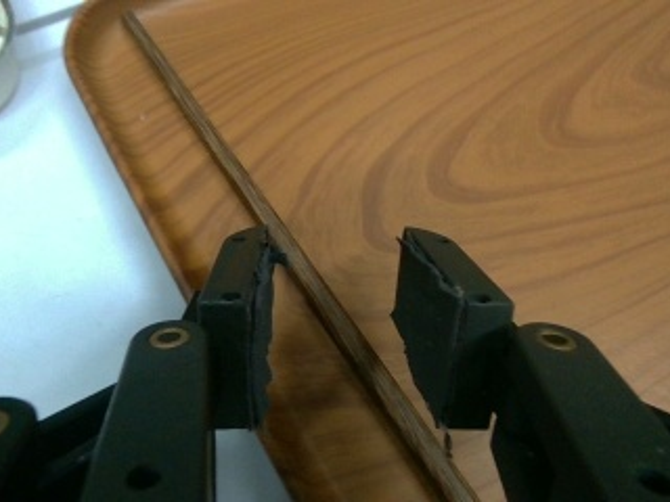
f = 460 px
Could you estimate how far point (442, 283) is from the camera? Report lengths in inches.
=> 3.2in
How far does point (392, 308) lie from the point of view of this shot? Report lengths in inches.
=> 4.8in
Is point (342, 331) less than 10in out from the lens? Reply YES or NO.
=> YES
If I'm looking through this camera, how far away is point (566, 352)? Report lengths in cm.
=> 7.0cm
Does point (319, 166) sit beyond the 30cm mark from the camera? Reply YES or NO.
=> NO
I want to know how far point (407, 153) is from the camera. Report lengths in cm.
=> 14.5cm
